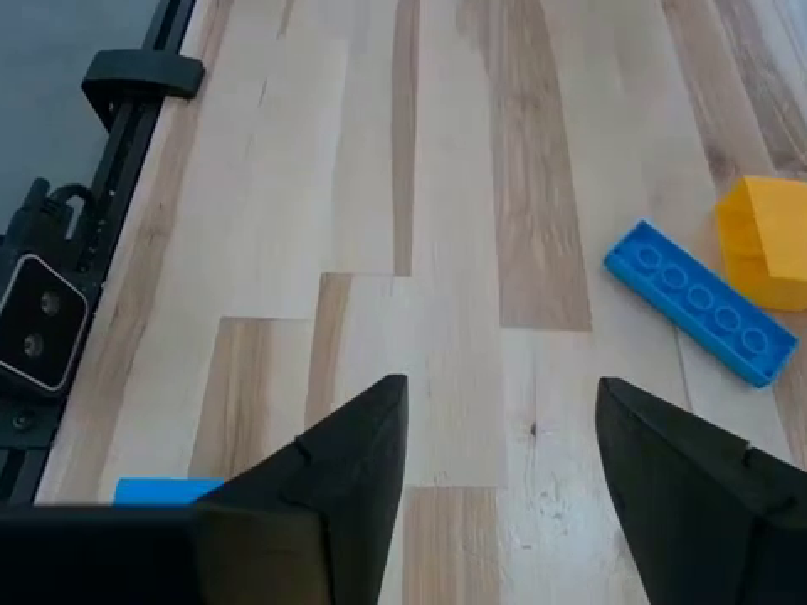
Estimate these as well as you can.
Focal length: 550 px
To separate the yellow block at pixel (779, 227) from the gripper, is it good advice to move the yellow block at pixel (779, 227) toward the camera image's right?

yes

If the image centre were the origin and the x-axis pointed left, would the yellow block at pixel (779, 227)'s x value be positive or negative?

negative

